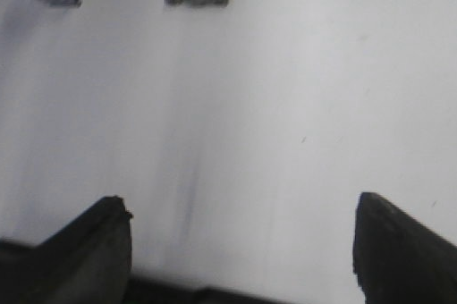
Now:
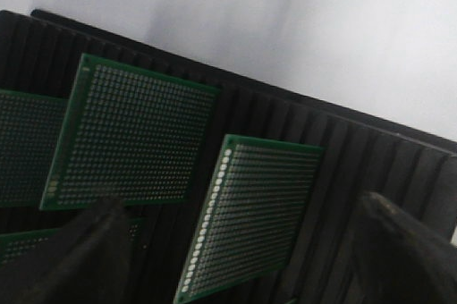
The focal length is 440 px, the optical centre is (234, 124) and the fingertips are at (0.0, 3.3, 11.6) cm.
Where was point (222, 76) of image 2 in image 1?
[140, 289]
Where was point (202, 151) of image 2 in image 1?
out of view
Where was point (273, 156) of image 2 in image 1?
out of view
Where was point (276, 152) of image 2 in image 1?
out of view
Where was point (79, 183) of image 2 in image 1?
out of view
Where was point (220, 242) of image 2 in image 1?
out of view
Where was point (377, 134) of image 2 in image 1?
out of view
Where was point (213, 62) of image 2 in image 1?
[136, 273]
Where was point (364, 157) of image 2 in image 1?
out of view
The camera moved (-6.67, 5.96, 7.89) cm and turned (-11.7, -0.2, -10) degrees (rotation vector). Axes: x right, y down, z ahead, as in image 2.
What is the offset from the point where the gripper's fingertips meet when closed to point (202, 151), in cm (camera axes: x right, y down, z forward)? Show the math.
In image 1: out of view, so can't triangulate
Depth ≈ 22.0 cm
Right of the camera = (x − centre x) × depth / focal length = (202 − 234) × 22.0 / 440 = -1.6 cm
Down from the camera = (y − centre y) × depth / focal length = (151 − 124) × 22.0 / 440 = 1.4 cm
From the fingertips = (right, down, depth) − fingertips = (-1.6, 1.4, 22.0) − (0.0, 3.3, 11.6) = (-1.6, -1.9, 10.4) cm
Between the fingers? no
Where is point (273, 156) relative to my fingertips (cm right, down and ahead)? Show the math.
In image 1: out of view, so can't triangulate
Depth ≈ 17.0 cm
Right of the camera = (x − centre x) × depth / focal length = (273 − 234) × 17.0 / 440 = 1.5 cm
Down from the camera = (y − centre y) × depth / focal length = (156 − 124) × 17.0 / 440 = 1.2 cm
From the fingertips = (right, down, depth) − fingertips = (1.5, 1.2, 17.0) − (0.0, 3.3, 11.6) = (1.5, -2.1, 5.4) cm
Between the fingers? no
